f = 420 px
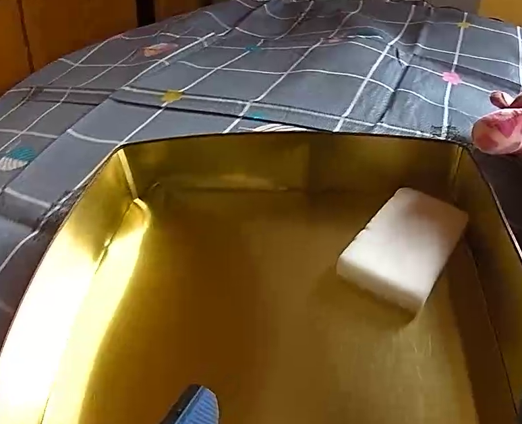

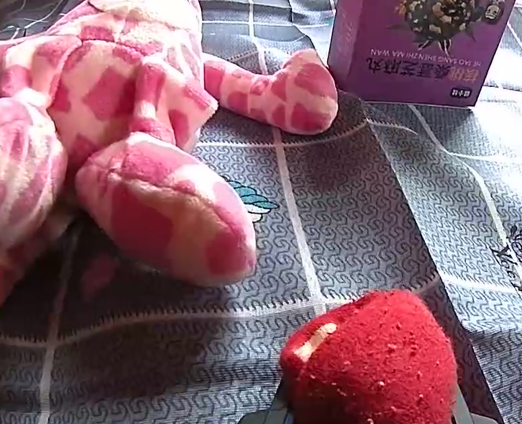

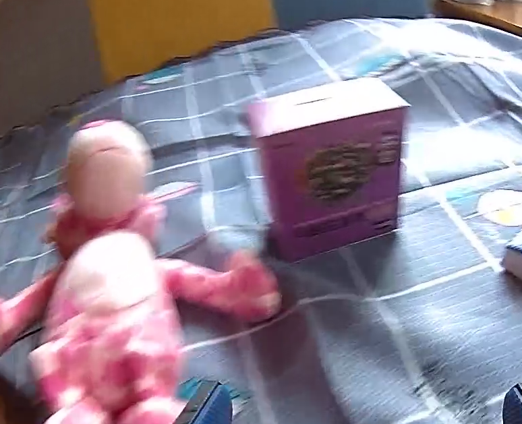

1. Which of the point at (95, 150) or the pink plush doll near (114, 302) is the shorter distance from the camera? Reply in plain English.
Comparing the point at (95, 150) and the pink plush doll near (114, 302), the smaller distance from the camera belongs to the pink plush doll near (114, 302).
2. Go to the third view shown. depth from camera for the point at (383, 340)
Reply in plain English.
The point at (383, 340) appears at a camera distance of 240 mm.
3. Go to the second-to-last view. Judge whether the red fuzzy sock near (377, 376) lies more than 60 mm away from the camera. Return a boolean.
True
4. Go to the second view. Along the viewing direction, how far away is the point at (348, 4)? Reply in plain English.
The z-distance from the camera to the point at (348, 4) is 232 mm.
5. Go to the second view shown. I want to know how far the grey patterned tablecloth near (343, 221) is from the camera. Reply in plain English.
By my estimate, the grey patterned tablecloth near (343, 221) is 171 mm from the camera.
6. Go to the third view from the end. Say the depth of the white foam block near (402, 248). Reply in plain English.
The white foam block near (402, 248) lies at roughly 240 mm from the camera.
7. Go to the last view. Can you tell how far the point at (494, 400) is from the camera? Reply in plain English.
Relative to the camera, the point at (494, 400) sits at a depth of 195 mm.
